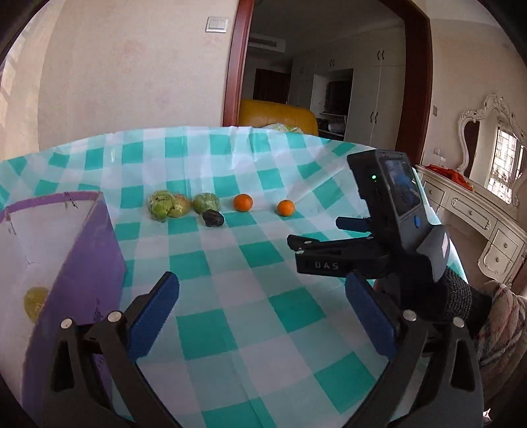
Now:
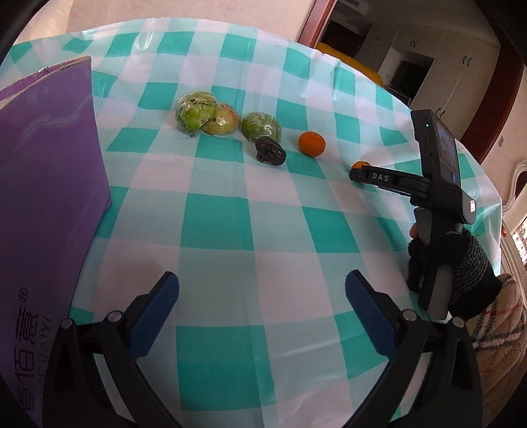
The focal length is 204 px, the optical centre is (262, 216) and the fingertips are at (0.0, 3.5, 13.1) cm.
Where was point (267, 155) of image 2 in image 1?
[212, 222]
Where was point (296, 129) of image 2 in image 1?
[230, 195]
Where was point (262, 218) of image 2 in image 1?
[214, 258]
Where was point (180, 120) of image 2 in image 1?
[152, 213]
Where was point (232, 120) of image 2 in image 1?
[185, 204]
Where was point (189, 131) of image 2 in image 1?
[160, 219]
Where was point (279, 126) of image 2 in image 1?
[216, 199]
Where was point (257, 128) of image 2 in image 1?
[202, 205]
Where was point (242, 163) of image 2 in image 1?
[197, 231]
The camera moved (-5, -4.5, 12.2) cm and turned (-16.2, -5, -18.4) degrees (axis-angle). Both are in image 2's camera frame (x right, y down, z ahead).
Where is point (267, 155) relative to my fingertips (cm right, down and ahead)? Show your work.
In image 1: (212, 222)
Lens distortion: too large to triangulate
Estimated depth: about 22.8 cm
Right of the camera: about 0.6 cm
Down from the camera: about -7.1 cm
From the fingertips = (right, down, depth) - fingertips = (0.6, -7.1, 22.8) - (0.0, 3.5, 13.1) = (0.6, -10.6, 9.7) cm
Would closing now pinch that exact spot? no
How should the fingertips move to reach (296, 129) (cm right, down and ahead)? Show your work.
In image 1: (230, 195)
Lens distortion: too large to triangulate
Estimated depth: about 31.8 cm
Right of the camera: about 5.7 cm
Down from the camera: about -14.7 cm
From the fingertips = (right, down, depth) - fingertips = (5.7, -14.7, 31.8) - (0.0, 3.5, 13.1) = (5.7, -18.2, 18.7) cm
Would closing now pinch that exact spot? no
